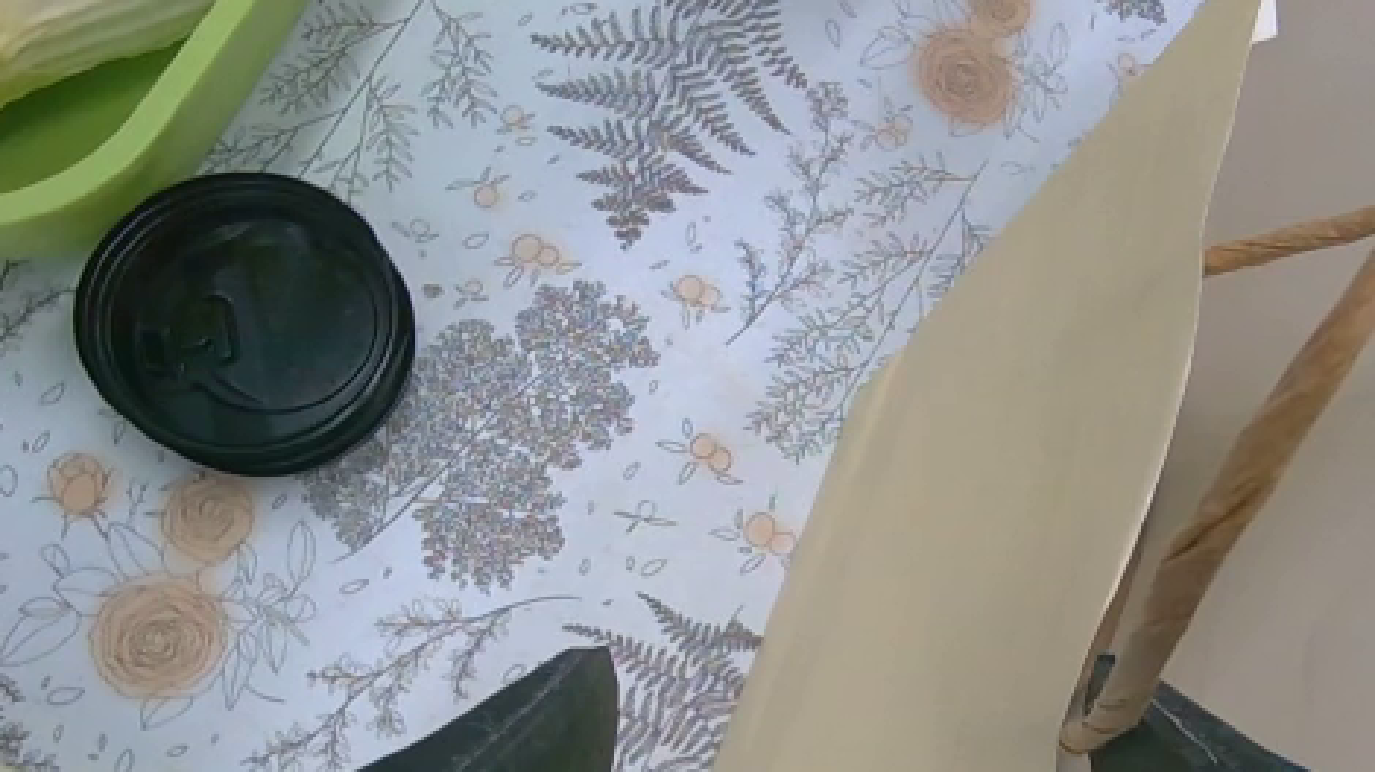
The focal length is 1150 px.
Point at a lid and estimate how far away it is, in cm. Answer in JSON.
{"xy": [244, 305], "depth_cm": 35.9}
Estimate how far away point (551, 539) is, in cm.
40.0
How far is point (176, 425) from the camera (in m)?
0.350
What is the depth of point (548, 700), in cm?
12.2
